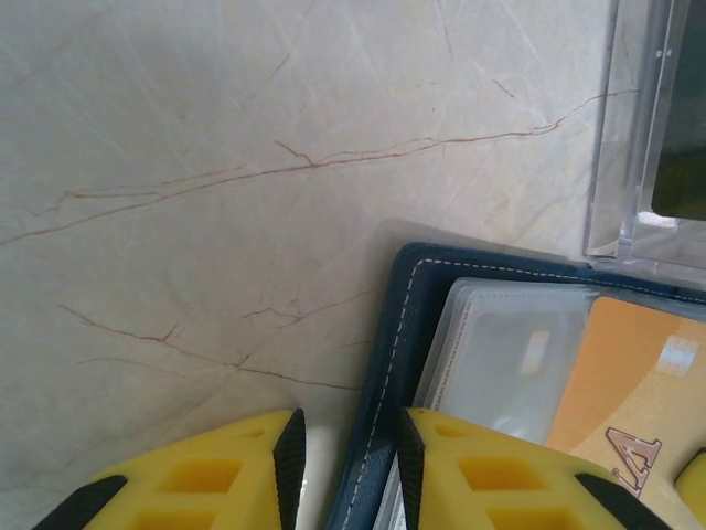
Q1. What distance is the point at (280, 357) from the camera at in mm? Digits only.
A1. 85

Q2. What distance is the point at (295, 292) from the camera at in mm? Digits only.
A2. 82

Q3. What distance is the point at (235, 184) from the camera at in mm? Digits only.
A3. 72

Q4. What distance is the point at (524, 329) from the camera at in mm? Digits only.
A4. 99

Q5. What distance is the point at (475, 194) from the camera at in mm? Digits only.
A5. 94

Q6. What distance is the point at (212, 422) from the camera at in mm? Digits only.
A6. 83

